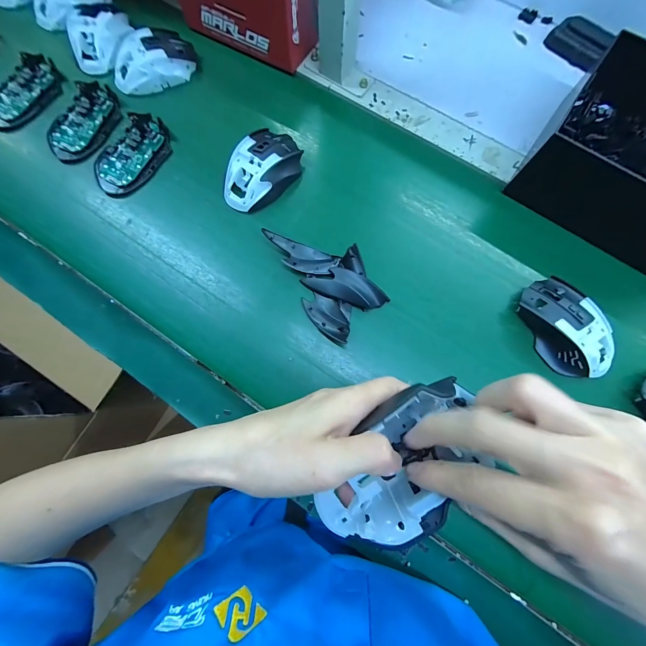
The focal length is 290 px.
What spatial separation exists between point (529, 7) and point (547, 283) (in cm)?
45.4

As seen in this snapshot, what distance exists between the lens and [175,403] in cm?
31.2

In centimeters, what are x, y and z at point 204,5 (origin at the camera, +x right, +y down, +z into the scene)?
(-15.9, -42.6, 38.9)

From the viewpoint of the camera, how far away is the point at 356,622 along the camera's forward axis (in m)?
0.19

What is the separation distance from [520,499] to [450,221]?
0.33 metres

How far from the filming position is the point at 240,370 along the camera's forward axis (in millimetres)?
326

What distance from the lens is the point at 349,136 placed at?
391 millimetres

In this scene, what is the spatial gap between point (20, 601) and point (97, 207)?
37.2cm

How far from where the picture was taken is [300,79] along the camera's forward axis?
1.365 feet

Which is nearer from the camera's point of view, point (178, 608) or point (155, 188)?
point (178, 608)

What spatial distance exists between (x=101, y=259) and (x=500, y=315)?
1.570ft

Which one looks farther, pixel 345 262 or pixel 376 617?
pixel 345 262

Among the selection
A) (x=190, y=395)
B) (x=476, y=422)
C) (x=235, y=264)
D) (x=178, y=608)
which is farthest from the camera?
(x=235, y=264)

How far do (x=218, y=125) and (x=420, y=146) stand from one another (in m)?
0.27

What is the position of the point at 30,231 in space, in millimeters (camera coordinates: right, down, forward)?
(-361, -113, 358)

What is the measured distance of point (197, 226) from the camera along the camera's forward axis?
0.36 metres

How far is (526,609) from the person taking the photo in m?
0.27

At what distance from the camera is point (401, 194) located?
14.65 inches

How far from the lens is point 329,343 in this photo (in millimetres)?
324

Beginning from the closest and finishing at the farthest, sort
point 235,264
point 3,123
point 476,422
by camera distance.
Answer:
point 476,422 < point 235,264 < point 3,123

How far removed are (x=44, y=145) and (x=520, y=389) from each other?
0.58 meters

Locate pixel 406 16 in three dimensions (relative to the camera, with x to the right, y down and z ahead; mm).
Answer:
(126, -462, 437)

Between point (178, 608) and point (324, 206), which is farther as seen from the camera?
point (324, 206)
